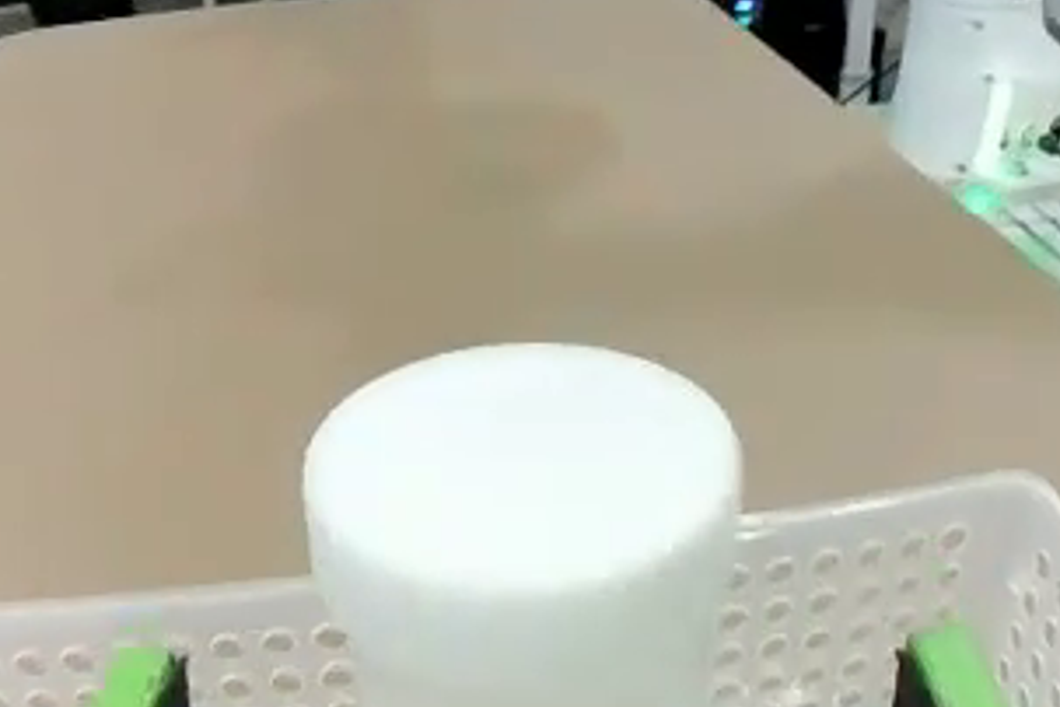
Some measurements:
Width of the white cap @ (x=519, y=505) please. -> 1.9 in.
